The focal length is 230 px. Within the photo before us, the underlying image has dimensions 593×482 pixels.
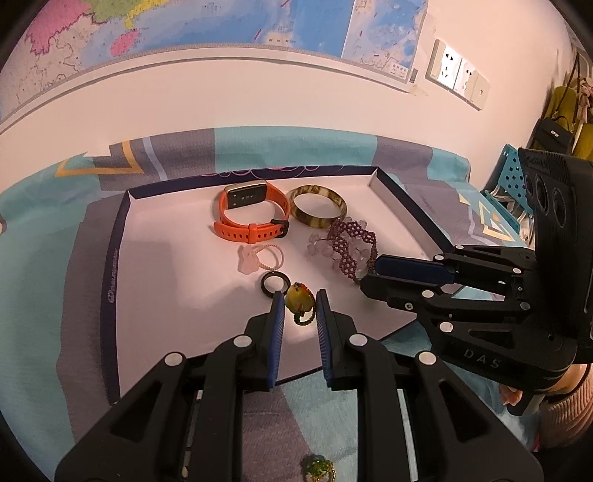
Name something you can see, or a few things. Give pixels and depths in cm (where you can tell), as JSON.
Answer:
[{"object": "black ring", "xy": [274, 283]}, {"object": "green ornament", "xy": [317, 469]}, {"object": "blue perforated rack", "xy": [510, 174]}, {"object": "shallow box lid", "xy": [111, 282], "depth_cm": 11.5}, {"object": "purple bead bracelet", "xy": [352, 245]}, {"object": "orange watch", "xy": [252, 211], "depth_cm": 21.7}]

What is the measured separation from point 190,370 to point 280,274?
111 millimetres

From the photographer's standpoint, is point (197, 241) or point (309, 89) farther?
point (309, 89)

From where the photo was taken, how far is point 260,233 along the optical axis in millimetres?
183

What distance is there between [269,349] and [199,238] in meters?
0.136

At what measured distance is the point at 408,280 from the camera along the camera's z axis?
0.127m

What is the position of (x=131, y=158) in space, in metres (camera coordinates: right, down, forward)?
(-0.206, -0.099, 0.212)

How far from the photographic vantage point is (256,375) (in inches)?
2.54

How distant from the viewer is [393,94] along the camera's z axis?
0.298m

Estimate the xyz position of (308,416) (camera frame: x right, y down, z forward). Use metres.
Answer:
(0.006, 0.108, 0.108)

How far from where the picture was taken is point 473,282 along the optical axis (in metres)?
0.125

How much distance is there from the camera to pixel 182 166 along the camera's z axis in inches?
9.92

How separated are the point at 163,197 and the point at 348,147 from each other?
0.267 metres

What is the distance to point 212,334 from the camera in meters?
0.132

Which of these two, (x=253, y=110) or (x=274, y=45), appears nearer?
(x=274, y=45)

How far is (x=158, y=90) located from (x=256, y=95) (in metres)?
0.126

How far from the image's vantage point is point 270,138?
0.906 feet

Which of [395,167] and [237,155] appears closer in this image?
[237,155]
